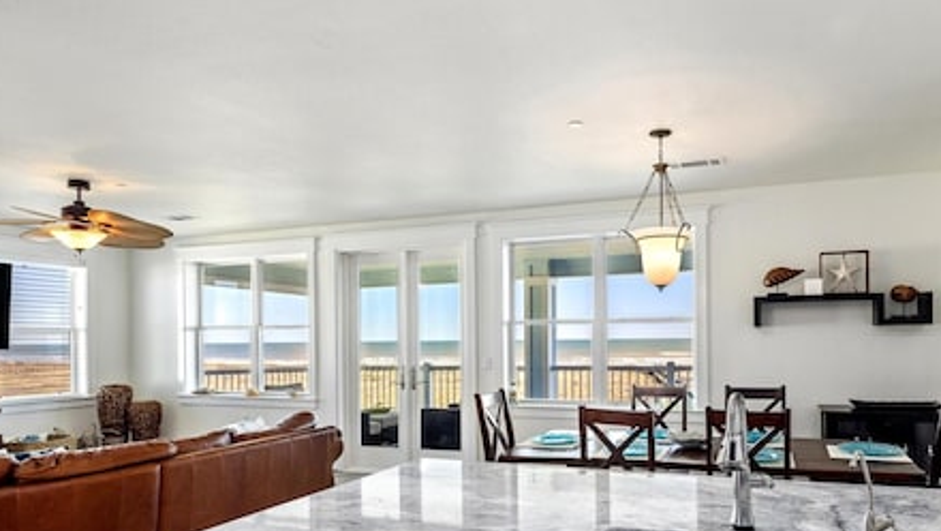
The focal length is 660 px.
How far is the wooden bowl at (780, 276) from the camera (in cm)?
489.5
